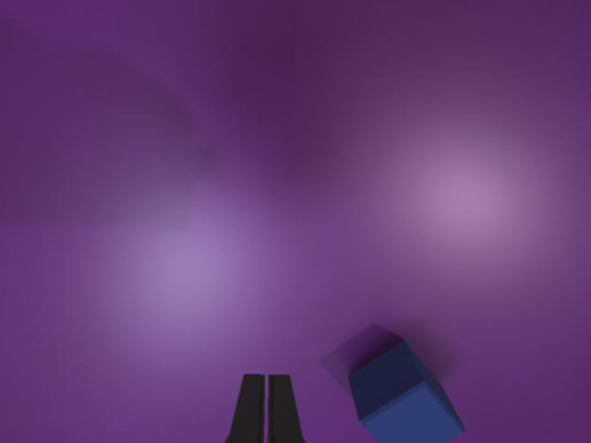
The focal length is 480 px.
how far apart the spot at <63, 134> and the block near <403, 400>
16.0 cm.
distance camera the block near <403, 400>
18.3 cm.
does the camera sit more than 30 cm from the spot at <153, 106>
Nope.
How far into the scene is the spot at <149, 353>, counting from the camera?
20.4 cm.
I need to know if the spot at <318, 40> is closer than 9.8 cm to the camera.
Nope.
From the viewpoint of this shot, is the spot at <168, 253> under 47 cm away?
Yep.
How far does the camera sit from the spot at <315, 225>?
19.0 cm.
